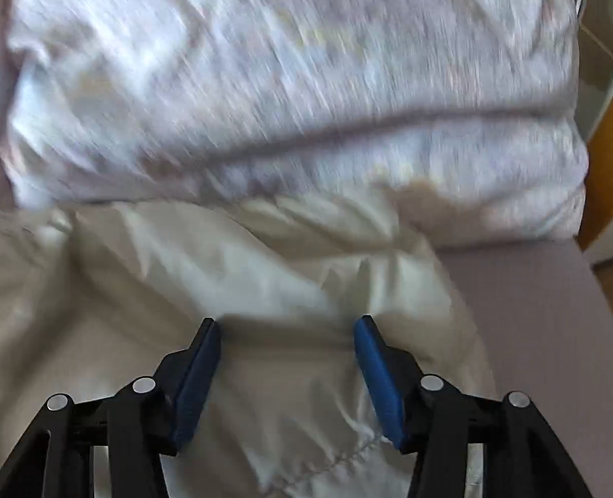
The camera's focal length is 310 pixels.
For this image, is the camera closer to pixel column 522, row 150 or not, when compared with pixel column 304, row 32? Reply YES or NO. Answer: NO.
How far away from the viewer does pixel column 373, row 372 sit? Reply in plain English. Answer: Somewhere near 0.098m.
Pixel column 24, row 174 vs pixel column 402, row 369, which is nearer the lens? Reply in plain English. Answer: It looks like pixel column 402, row 369 is nearer.
What's the depth to pixel column 458, row 189? Reply in plain English. Answer: Estimated at 0.224m.
